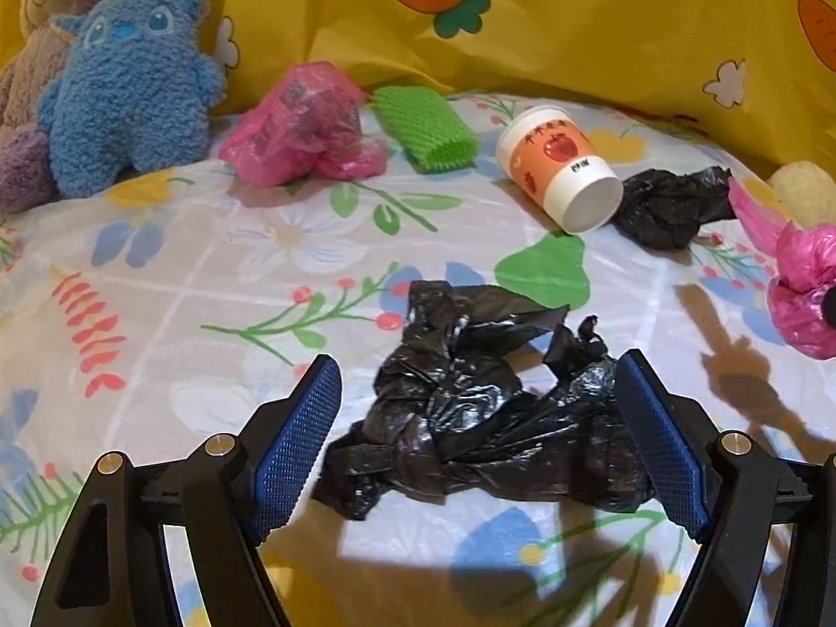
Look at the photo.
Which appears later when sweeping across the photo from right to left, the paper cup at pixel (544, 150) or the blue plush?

the blue plush

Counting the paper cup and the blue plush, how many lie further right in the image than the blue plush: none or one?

one

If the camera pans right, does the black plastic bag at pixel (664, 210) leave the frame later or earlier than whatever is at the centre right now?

later

